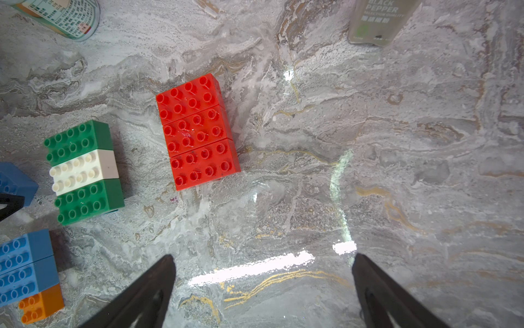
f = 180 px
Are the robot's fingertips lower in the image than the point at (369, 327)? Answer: No
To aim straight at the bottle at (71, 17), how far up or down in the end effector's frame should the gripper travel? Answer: Up by 13.4 cm
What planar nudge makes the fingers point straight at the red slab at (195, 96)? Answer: Left by 6.9 cm, up by 5.9 cm
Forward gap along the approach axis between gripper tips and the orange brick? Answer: 5.6 cm
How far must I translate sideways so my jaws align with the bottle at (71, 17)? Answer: Left by 23.9 cm
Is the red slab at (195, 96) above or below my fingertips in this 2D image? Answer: Above
